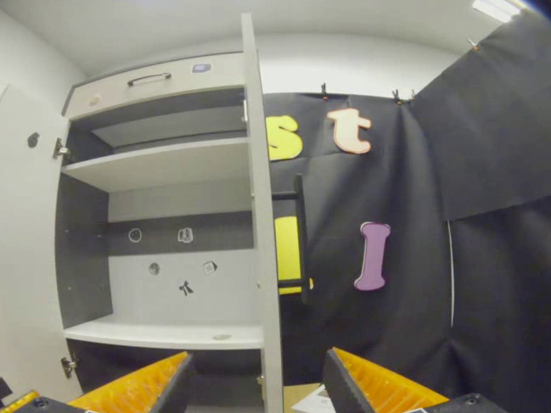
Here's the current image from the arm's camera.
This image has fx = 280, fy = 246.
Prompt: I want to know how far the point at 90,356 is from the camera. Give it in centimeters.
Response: About 50.3 centimeters.

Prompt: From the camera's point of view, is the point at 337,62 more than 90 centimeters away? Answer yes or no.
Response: Yes.

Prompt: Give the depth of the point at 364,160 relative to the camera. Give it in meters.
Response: About 1.043 meters.

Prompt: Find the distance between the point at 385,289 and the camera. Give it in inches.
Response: About 37.1 inches.

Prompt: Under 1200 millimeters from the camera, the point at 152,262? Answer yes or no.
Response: Yes.

